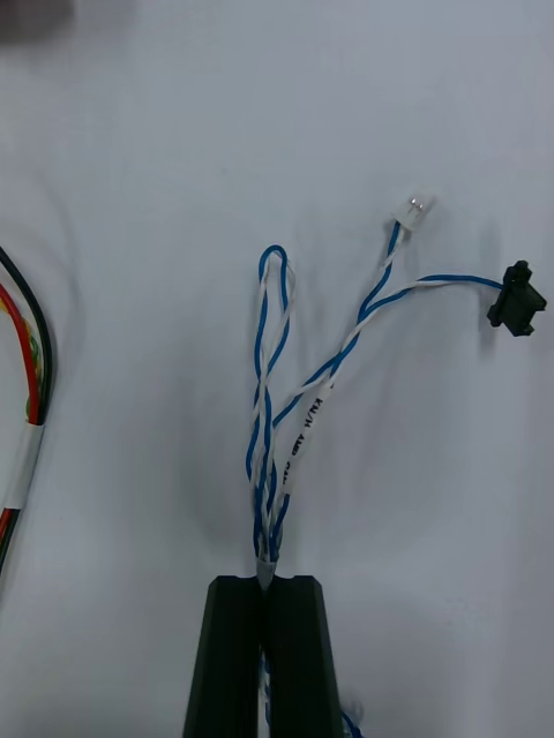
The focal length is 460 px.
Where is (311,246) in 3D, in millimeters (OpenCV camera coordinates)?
(10, -27, 102)

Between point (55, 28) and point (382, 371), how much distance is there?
104 millimetres

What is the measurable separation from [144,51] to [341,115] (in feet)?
0.145

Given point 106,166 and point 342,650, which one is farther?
point 342,650

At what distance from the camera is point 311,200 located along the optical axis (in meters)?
0.100

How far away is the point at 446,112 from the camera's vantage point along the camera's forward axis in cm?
9.4

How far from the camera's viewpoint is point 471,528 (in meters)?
0.112

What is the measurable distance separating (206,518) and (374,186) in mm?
89

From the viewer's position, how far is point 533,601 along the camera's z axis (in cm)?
11.5

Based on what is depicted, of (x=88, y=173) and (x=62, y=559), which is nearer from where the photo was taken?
(x=88, y=173)

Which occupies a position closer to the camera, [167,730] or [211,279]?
[211,279]

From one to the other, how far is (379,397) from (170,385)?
50mm

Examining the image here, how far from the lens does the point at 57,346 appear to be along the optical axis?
0.364ft

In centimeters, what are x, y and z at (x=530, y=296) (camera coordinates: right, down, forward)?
(5.2, -1.4, 9.0)

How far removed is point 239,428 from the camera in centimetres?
11.1

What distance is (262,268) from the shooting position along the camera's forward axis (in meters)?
0.103

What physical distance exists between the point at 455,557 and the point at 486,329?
0.058 m

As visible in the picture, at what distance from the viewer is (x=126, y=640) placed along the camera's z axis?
4.99 inches

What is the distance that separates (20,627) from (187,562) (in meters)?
0.056

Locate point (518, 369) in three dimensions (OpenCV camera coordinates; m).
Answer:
(0.058, 0.000, 0.104)

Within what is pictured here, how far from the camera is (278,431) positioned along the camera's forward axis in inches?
4.37
